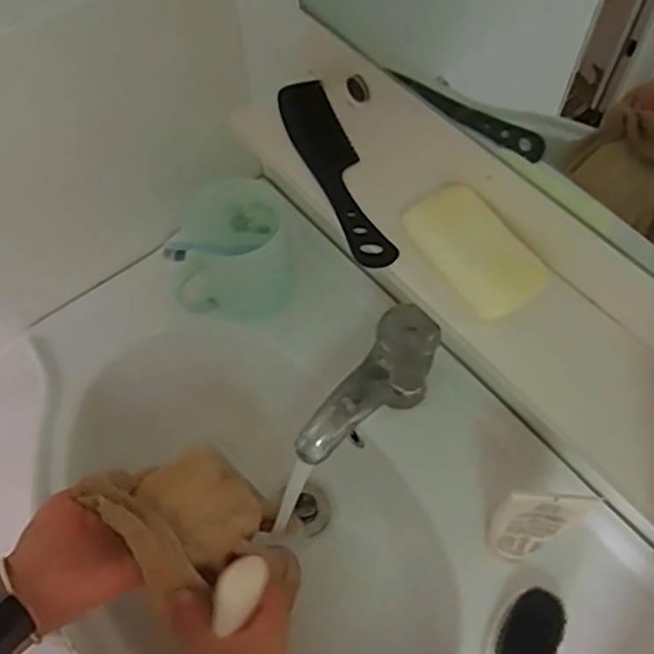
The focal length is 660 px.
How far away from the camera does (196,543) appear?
47.8cm

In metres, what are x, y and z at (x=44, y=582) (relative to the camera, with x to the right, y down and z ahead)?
(-0.182, 0.165, 0.421)

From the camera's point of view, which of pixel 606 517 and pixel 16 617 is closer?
pixel 16 617

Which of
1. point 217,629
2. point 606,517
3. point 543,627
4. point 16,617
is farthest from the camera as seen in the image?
point 606,517

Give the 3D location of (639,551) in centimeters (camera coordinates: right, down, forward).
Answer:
(25.5, 18.3, 53.2)

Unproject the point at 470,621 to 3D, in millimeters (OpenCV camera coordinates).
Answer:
(115, 236, 522)

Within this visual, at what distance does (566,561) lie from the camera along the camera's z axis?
547mm

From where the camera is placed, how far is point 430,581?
1.841 ft

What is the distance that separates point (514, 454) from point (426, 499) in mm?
92

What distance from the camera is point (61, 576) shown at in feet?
1.39

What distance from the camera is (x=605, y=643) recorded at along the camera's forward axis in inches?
20.12

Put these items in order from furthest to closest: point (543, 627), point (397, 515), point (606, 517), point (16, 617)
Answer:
point (397, 515)
point (606, 517)
point (543, 627)
point (16, 617)

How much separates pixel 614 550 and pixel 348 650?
0.783 ft

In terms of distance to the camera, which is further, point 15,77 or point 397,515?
point 397,515

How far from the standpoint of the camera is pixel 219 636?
1.435 ft

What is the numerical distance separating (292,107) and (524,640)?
1.434ft

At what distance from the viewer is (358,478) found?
25.22 inches

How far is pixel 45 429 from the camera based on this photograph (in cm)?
63.2

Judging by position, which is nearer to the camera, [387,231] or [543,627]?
[387,231]

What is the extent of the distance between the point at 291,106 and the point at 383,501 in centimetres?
36.4

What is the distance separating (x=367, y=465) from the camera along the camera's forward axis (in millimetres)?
639

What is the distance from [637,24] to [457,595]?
5.287 ft

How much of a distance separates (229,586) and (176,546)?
0.154 ft
